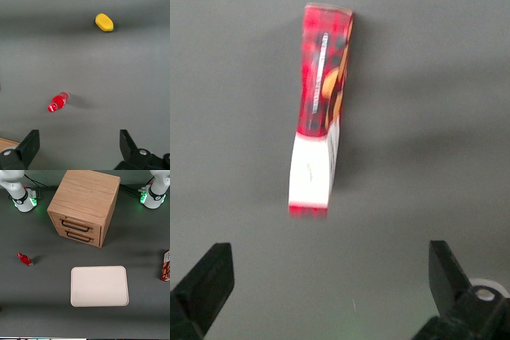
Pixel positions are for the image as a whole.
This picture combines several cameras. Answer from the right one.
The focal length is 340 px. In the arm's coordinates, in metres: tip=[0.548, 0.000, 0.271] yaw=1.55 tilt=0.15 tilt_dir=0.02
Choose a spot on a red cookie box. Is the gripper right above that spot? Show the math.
Red cookie box: pixel (319, 111)
Spot straight below the gripper: (340, 114)
Error right in the picture ≈ -0.018 m
Error up in the picture ≈ 0.019 m
Picture right, in the arm's axes = (cos(yaw), sin(yaw)) = (cos(1.55), sin(1.55)) = (0.021, 1.000)
Picture up, in the arm's axes = (-sin(yaw), cos(yaw)) = (-1.000, 0.021)
Move = error right · picture right + error up · picture up = -0.018 · (0.021, 1.000) + 0.019 · (-1.000, 0.021) = (-0.019, -0.018) m
Target = tip + move = (0.548, 0.000) + (-0.019, -0.018) = (0.529, -0.018) m
Length of the move = √((-0.019)² + (-0.018)²) = 0.026 m
Lined up (within 0.02 m)? 0.026 ≥ 0.02, so no
